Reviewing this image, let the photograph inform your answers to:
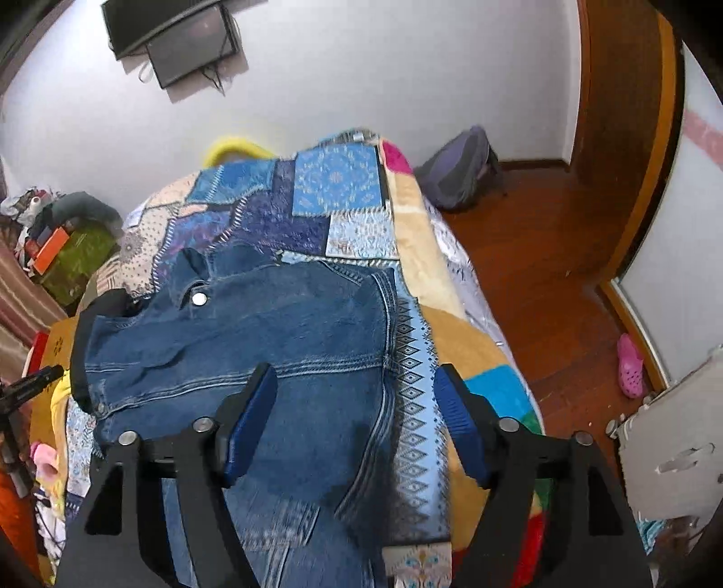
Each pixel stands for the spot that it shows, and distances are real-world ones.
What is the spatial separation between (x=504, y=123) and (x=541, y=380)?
138.4 cm

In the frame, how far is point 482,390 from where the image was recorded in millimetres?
238

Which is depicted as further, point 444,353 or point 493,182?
point 493,182

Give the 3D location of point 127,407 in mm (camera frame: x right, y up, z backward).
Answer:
(-319, -153, -276)

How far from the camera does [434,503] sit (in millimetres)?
167

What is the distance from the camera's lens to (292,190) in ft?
1.878

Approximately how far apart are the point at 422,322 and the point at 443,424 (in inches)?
4.57

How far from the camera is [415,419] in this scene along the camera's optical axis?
0.717 ft

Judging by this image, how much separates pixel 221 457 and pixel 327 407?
15.1 cm

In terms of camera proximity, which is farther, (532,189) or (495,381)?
(532,189)

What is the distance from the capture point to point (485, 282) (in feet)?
3.187

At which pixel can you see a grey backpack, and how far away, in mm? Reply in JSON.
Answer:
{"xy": [457, 172], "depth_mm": 1112}

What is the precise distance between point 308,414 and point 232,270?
21.7 centimetres

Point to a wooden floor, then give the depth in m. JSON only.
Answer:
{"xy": [551, 272], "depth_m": 0.929}

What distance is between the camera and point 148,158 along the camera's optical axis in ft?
3.373

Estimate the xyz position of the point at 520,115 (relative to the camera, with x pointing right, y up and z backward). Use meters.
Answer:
(0.982, 1.078, -1.139)

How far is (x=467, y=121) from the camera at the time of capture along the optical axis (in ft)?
3.911

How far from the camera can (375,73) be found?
963 millimetres

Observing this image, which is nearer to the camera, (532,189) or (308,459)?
(308,459)
